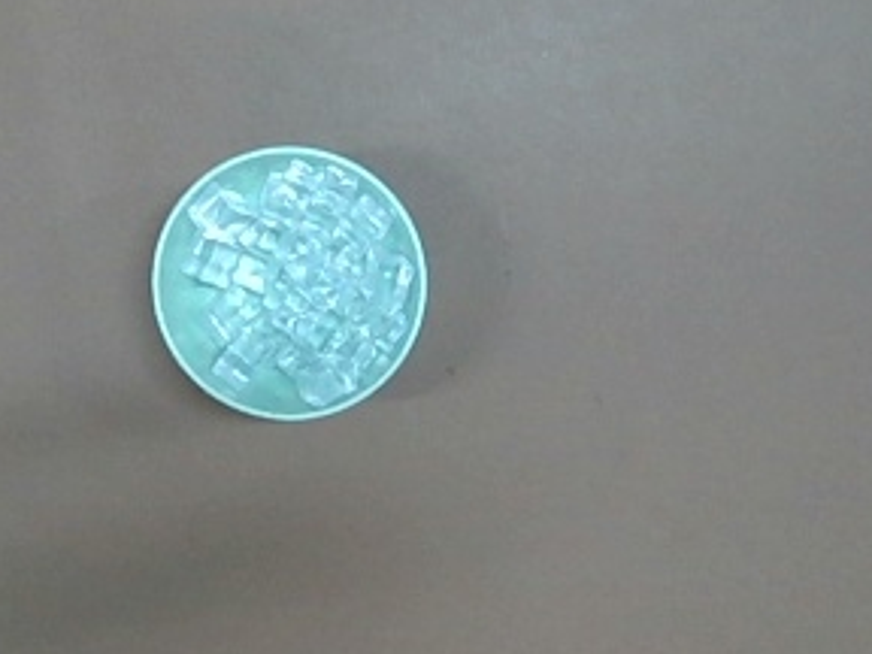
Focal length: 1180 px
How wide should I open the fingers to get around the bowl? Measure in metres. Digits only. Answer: 0.135
